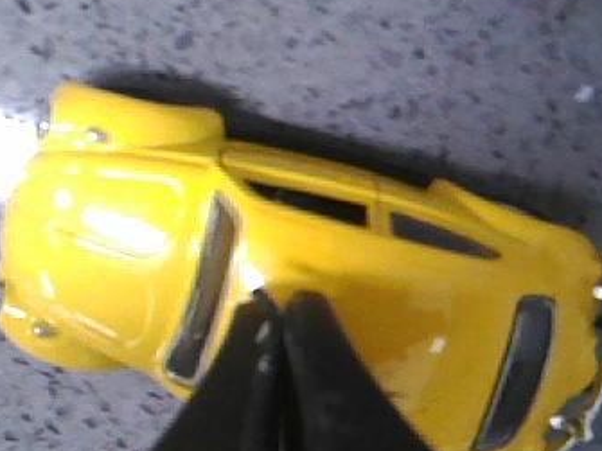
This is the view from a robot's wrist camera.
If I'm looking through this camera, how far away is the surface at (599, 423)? 0.176 m.
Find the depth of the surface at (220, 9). 0.158 m.
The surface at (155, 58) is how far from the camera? The depth is 0.159 m.
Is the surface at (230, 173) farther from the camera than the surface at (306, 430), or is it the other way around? The surface at (230, 173), by depth.
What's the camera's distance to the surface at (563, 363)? Close to 0.145 m.
